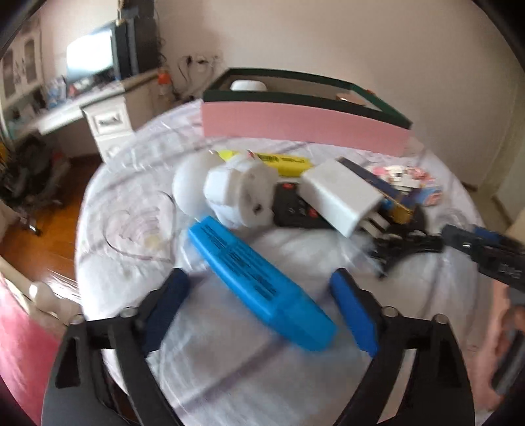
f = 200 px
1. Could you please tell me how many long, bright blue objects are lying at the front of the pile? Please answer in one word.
One
2. How far from the camera would you say the long blue plastic case @ (258, 282) is?
The depth is 0.090 m.
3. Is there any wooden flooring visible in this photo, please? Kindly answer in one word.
Yes
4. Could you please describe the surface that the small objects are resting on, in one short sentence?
They are resting on a pale surface with a marble-like pattern.
